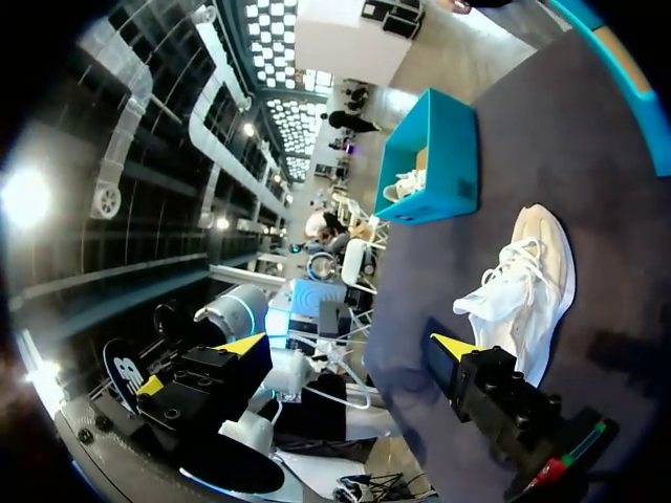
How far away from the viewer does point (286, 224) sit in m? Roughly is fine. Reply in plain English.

The distance from the camera to point (286, 224) is 7.8 m.

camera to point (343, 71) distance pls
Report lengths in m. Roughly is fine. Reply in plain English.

Along the camera's viewing axis, point (343, 71) is 4.3 m out.

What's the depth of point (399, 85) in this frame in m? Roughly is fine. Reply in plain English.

Measured from the camera, point (399, 85) is 3.5 m away.

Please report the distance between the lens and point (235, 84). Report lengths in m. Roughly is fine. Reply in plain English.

The estimated depth of point (235, 84) from the camera is 4.5 m.

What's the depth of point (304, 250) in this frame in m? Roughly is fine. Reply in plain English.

Point (304, 250) appears at a camera distance of 3.7 m.

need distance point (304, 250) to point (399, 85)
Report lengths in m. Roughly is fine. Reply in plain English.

The 3D distance between point (304, 250) and point (399, 85) comes to 4.0 m.

